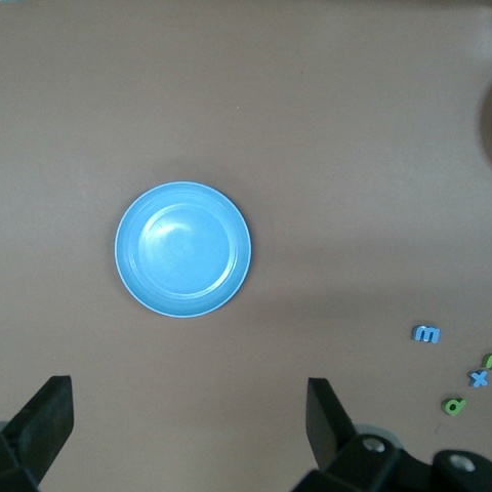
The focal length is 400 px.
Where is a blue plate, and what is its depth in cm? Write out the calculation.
Location: (182, 238)
Opposite edges: (135, 201), (230, 297)
Size in the image = sqrt((230 - 135)^2 + (297 - 201)^2) = 135 px
True size ≈ 19.9 cm
Distance from the camera = focal length * true size / size in the image = 400 * 19.9 / 135 = 59.0 cm
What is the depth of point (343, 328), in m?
0.624
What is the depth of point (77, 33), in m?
0.585
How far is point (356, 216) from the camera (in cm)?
61.4
